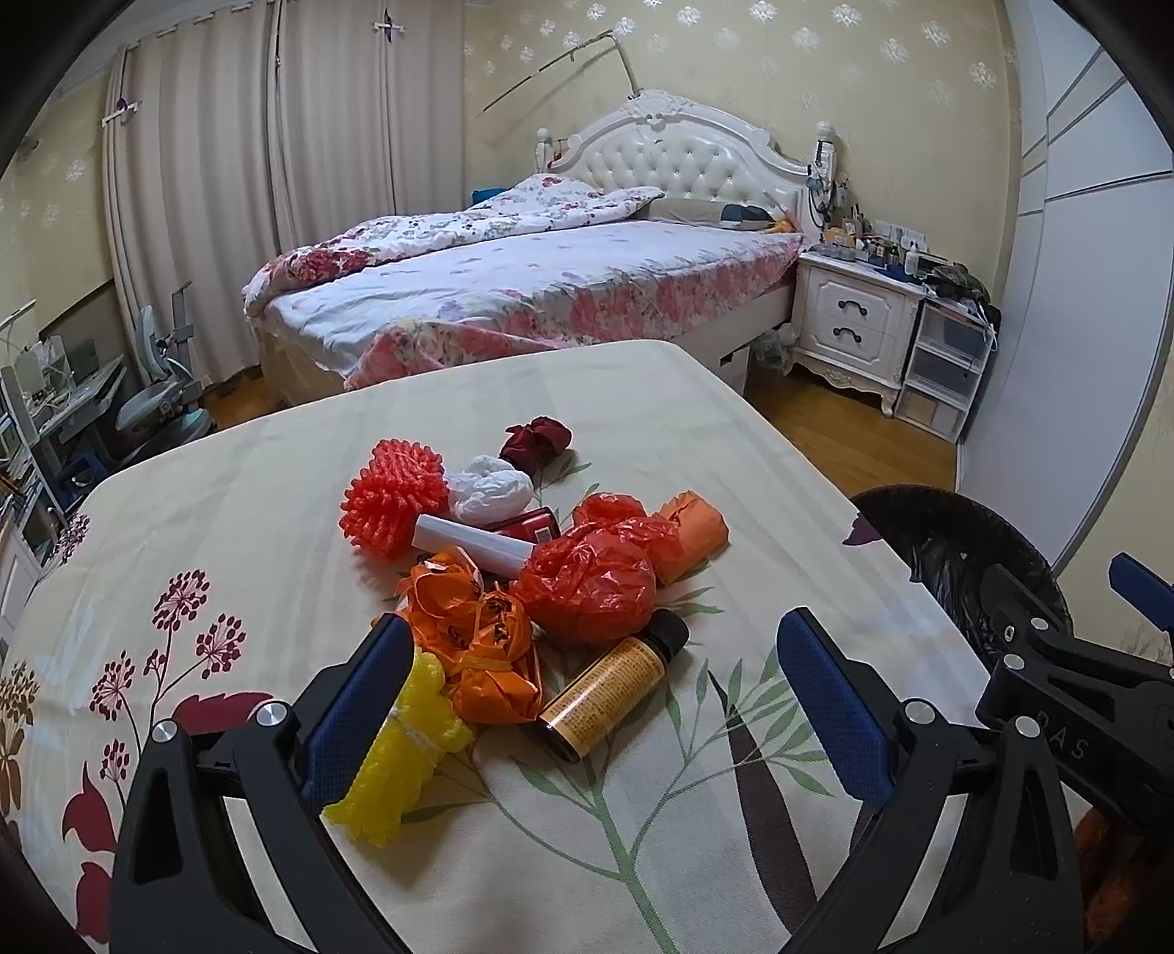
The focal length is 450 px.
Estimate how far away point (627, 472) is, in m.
0.279
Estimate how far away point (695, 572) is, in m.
0.216
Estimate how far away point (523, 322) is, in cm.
70.3
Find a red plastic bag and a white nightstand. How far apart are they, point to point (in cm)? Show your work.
Red plastic bag: pixel (588, 584), depth ~ 16.1 cm
White nightstand: pixel (853, 316), depth ~ 144.6 cm
Difference across the image ~ 124.5 cm
Depth difference = 144.6 - 16.1 = 128.5 cm
Distance = sqrt(difference across the image**2 + depth difference**2) = sqrt(124.5**2 + 128.5**2) = 178.9 cm
